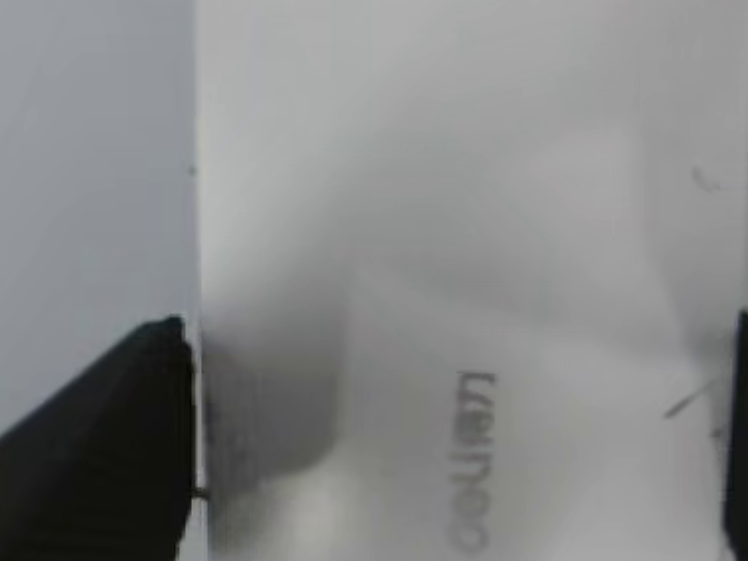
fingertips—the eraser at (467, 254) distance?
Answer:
Distance is 0.9 inches.
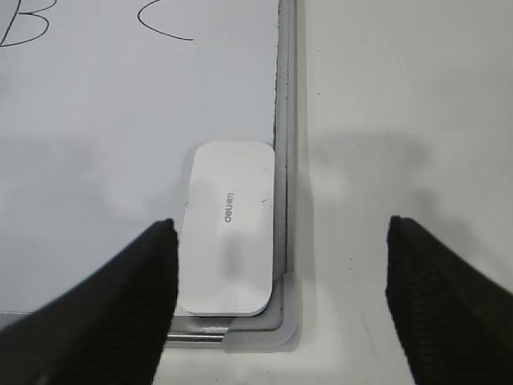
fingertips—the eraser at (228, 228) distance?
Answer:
Distance is 7.0 inches.
